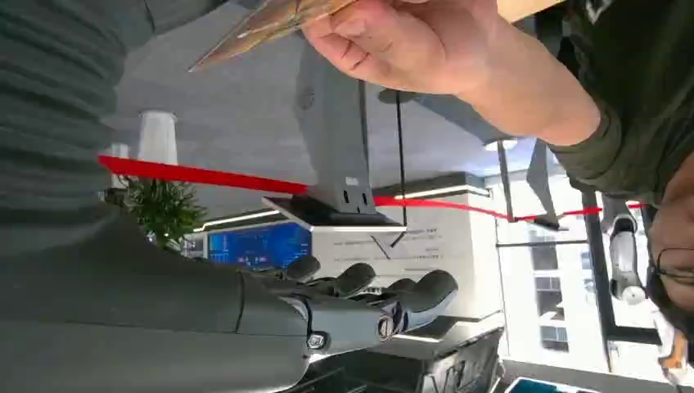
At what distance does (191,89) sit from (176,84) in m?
0.11

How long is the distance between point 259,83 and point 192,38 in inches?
22.75

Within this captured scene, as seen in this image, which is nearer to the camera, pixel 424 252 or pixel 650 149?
pixel 650 149

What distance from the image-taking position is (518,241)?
565.0 centimetres

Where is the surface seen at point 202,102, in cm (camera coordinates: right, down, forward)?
(-108.0, -71.6, 262.7)

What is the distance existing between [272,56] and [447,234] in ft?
14.09

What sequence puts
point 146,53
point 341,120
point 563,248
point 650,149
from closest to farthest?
point 650,149, point 341,120, point 146,53, point 563,248

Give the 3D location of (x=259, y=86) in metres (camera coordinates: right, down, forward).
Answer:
(-0.610, -0.776, 2.437)

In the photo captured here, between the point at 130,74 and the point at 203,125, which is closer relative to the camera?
the point at 130,74

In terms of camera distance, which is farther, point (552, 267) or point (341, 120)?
point (552, 267)

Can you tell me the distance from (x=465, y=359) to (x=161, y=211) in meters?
2.70

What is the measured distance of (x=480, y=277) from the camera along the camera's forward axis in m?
5.43

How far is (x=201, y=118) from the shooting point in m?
2.91

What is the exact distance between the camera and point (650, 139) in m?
0.62

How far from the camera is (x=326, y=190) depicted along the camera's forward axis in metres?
1.30

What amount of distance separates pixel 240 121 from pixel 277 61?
3.363 ft

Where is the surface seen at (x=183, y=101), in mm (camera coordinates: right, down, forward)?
(-1212, -718, 2608)

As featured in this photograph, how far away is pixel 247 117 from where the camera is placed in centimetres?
294.6

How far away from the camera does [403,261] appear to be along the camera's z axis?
19.175 ft

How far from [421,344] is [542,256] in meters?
2.33

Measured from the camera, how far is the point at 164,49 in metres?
1.96

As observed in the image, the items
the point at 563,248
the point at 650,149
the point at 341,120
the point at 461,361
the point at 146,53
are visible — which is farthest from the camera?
the point at 563,248

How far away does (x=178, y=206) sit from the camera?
2687mm
